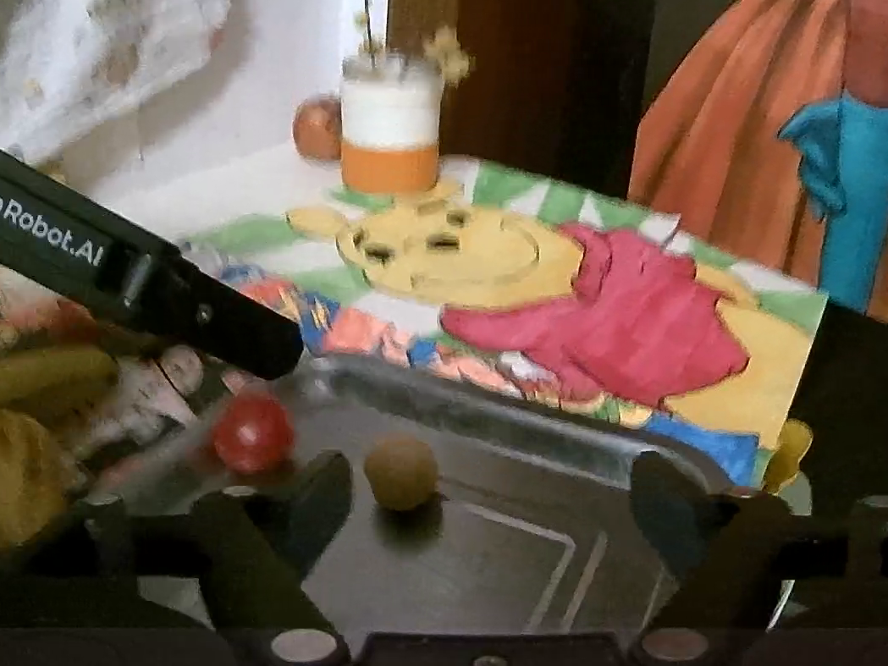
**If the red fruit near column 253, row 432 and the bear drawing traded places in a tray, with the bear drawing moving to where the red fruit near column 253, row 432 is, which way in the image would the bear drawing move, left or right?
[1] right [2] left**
2

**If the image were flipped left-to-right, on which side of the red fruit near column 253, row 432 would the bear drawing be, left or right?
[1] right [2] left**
2

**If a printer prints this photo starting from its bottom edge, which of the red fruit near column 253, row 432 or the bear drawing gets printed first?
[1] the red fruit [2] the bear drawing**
1

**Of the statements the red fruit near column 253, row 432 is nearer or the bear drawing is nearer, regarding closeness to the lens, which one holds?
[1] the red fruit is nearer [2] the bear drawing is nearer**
1

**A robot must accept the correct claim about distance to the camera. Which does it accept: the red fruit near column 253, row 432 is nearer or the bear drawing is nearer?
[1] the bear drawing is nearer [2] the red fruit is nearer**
2

